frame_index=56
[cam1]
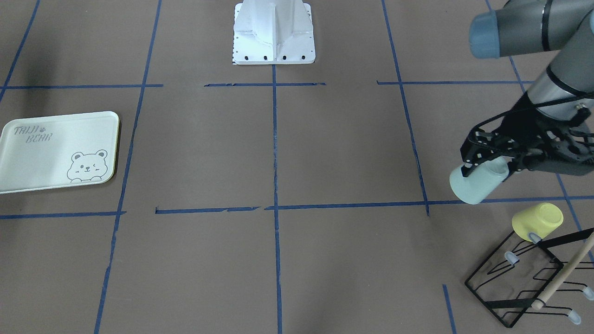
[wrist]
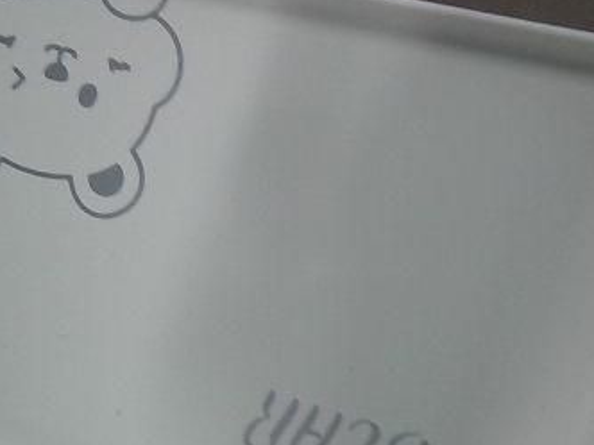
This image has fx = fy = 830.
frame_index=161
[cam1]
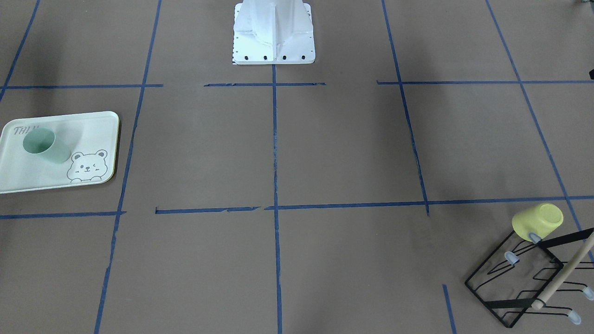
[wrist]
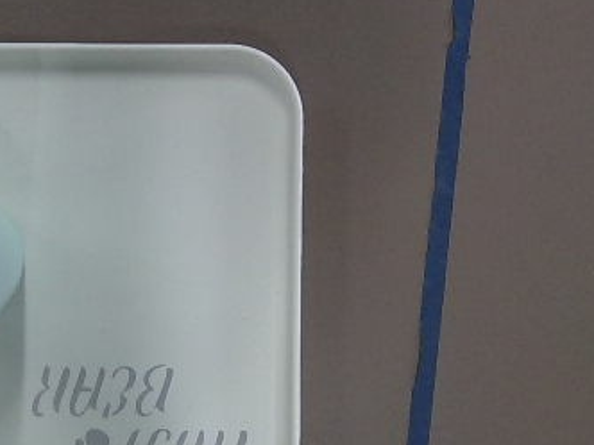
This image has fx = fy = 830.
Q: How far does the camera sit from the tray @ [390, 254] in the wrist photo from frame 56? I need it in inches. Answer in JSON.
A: {"result_in": 12.0}
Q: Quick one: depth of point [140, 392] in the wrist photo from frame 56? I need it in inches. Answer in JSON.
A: {"result_in": 12.7}
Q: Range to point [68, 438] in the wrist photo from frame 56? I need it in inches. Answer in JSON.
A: {"result_in": 12.9}
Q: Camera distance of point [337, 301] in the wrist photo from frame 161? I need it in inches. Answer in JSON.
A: {"result_in": 15.3}
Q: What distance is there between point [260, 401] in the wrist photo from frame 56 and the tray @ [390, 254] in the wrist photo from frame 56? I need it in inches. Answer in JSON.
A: {"result_in": 2.9}
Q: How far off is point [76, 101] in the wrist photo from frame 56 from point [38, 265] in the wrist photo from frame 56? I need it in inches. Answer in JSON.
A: {"result_in": 2.7}
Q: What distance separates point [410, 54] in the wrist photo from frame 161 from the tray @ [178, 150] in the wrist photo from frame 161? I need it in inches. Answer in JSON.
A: {"result_in": 4.6}
